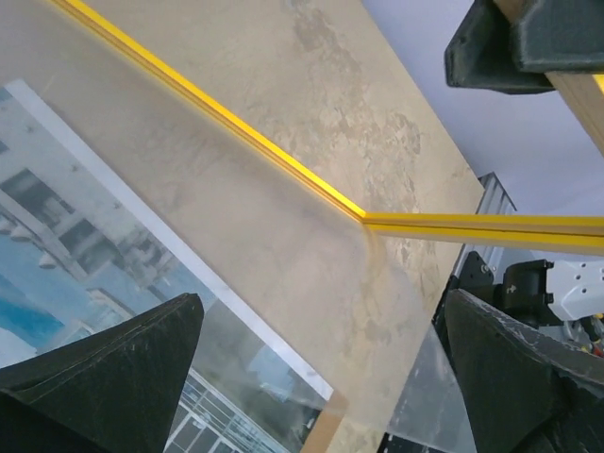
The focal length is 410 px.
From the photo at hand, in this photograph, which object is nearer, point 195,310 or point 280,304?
point 195,310

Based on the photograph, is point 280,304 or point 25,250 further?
point 280,304

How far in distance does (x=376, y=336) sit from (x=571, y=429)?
445 mm

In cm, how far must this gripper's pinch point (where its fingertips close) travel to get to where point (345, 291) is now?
34.2

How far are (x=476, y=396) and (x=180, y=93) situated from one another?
39.5 centimetres

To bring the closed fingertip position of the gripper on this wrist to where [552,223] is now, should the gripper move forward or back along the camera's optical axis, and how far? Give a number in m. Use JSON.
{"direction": "forward", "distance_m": 0.117}

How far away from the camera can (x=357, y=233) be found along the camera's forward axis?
1.693 ft

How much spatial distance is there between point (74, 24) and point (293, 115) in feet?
0.755

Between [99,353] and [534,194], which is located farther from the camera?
[534,194]

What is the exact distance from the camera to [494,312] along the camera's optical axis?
0.109 m

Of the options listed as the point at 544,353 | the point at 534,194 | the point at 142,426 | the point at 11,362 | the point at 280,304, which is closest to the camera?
the point at 544,353

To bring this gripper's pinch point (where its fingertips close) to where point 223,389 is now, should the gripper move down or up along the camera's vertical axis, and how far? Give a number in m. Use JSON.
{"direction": "down", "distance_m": 0.119}

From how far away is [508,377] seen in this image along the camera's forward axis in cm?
8.9

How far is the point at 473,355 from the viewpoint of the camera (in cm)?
11.3

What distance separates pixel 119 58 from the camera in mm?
391

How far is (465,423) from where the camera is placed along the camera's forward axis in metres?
0.543

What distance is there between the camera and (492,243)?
31.7 cm

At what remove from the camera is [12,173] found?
1.045 feet

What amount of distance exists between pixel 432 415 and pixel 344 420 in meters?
0.149

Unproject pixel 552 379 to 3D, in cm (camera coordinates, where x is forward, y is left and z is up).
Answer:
(7.0, -4.6, -2.8)

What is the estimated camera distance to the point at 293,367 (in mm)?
412

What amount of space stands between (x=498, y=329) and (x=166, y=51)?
0.422m

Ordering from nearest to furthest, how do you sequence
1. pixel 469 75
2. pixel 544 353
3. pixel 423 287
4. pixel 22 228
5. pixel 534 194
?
1. pixel 544 353
2. pixel 469 75
3. pixel 22 228
4. pixel 423 287
5. pixel 534 194

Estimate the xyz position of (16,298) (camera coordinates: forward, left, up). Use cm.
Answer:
(30.1, 19.7, -5.0)

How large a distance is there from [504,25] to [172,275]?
0.315 m

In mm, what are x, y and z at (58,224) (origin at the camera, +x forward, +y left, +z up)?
(327, 183, 2)

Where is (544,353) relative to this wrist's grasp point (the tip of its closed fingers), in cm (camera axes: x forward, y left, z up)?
(-6.8, -4.3, 0.0)
